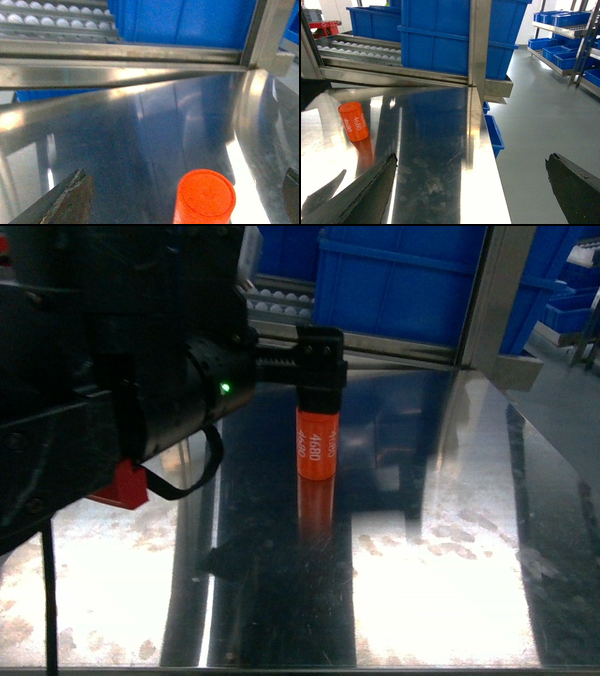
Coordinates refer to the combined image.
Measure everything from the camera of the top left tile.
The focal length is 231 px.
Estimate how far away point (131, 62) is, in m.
0.51
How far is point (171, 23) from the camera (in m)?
0.54
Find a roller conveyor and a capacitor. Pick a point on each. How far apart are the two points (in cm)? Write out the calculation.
Roller conveyor: pixel (36, 20), depth ≈ 62.4 cm
Capacitor: pixel (202, 216), depth ≈ 17.5 cm
Gap across the image ≈ 52.1 cm
Depth gap = 62.4 - 17.5 = 44.9 cm
Distance = sqrt(gap across the image^2 + depth gap^2) = sqrt(52.1^2 + 44.9^2) = 68.8 cm
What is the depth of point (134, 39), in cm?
53.6
